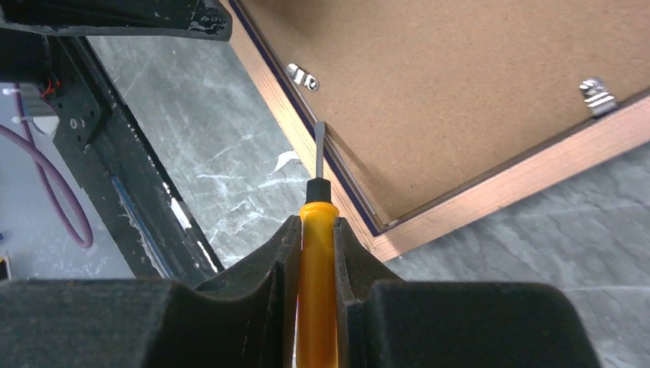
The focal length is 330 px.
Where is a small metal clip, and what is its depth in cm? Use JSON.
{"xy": [599, 100], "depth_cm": 13.1}
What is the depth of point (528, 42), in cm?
14.0
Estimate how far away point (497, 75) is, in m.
0.148
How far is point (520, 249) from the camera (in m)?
0.169
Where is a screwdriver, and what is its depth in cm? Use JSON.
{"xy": [319, 212], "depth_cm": 14.7}
